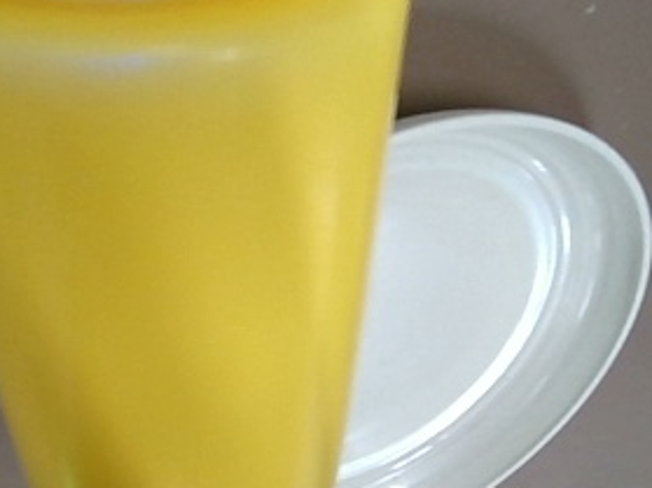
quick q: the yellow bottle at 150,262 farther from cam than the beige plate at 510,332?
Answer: no
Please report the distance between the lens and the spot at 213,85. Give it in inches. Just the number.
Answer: 2.7
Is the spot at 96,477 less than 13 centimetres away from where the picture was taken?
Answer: yes
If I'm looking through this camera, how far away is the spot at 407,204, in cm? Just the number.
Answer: 28.0
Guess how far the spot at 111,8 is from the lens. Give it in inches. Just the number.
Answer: 2.7
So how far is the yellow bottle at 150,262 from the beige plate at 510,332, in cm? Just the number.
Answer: 28.8
